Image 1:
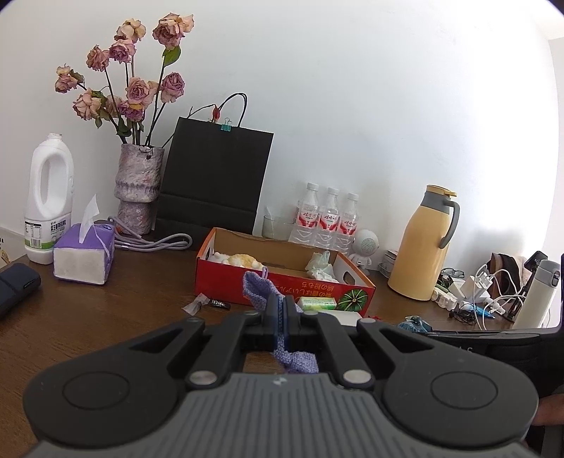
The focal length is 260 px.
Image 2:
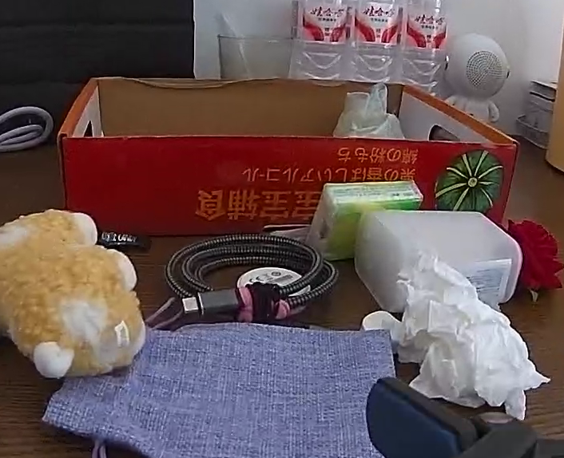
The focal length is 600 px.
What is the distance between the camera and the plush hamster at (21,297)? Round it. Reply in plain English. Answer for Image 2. The distance from the camera to the plush hamster at (21,297) is 22 centimeters.
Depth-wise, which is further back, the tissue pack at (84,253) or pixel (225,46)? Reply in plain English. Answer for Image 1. Seen from the camera, of the tissue pack at (84,253) and pixel (225,46) the further one is pixel (225,46).
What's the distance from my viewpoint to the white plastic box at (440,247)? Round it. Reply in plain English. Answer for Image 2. The estimated depth of the white plastic box at (440,247) from the camera is 32 centimeters.
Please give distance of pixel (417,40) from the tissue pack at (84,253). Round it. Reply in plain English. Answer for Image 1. The distance from pixel (417,40) to the tissue pack at (84,253) is 114 centimeters.
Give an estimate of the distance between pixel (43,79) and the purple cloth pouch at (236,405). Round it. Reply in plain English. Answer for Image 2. Taking depth into account, pixel (43,79) and the purple cloth pouch at (236,405) are 46 centimeters apart.
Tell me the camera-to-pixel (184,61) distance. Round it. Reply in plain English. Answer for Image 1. The distance from the camera to pixel (184,61) is 62 centimeters.
